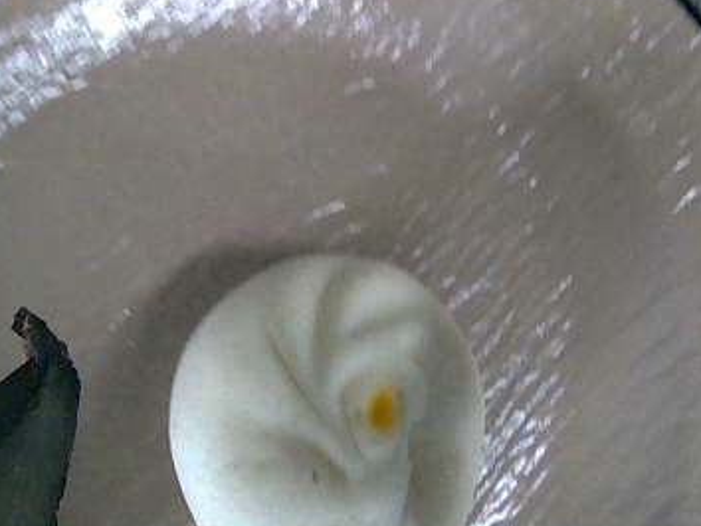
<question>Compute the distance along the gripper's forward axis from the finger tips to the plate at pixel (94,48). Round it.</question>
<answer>Around 7 cm</answer>
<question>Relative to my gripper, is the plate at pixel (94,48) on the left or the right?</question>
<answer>Left</answer>
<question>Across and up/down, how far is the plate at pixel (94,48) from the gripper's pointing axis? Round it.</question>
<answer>5 cm left, 2 cm up</answer>
